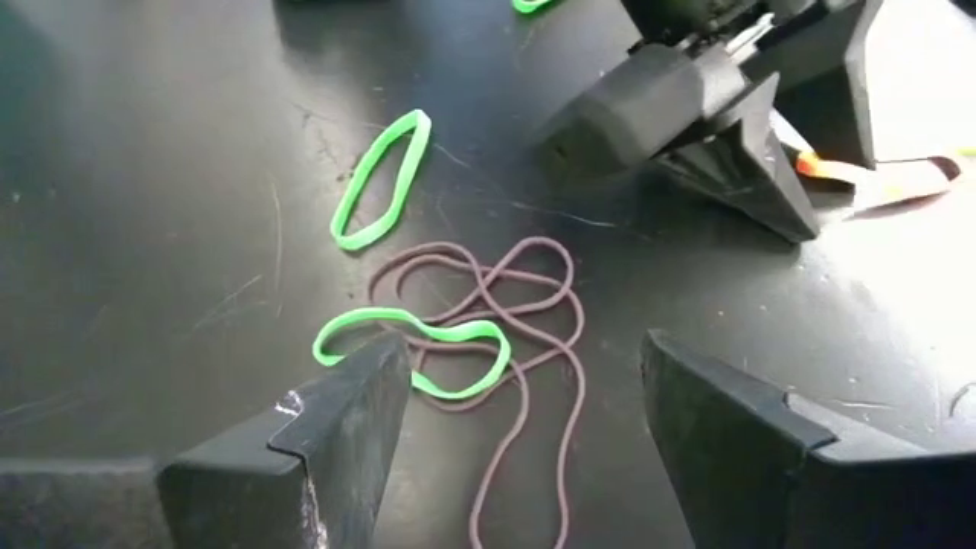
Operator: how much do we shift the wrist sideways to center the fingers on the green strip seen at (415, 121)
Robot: 0.047 meters to the left
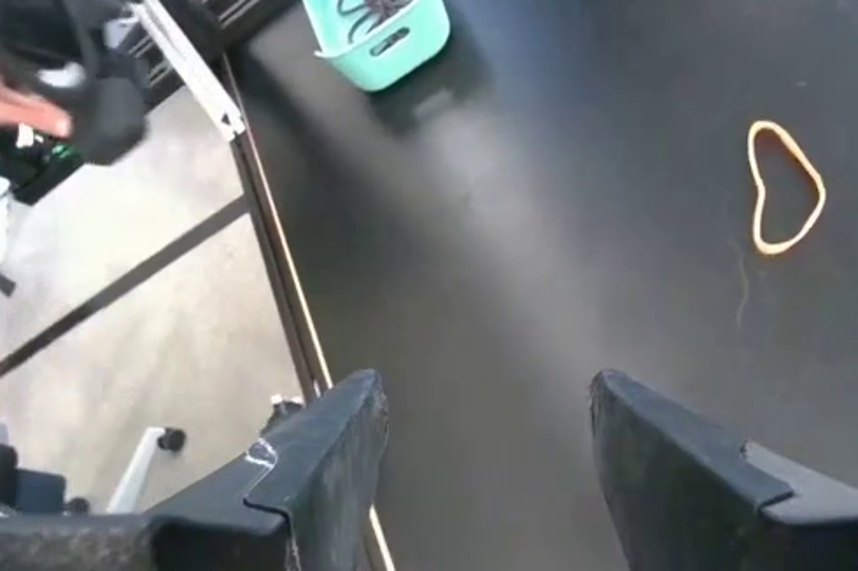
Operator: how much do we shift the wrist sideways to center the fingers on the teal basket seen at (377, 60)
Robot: 0.061 meters to the left
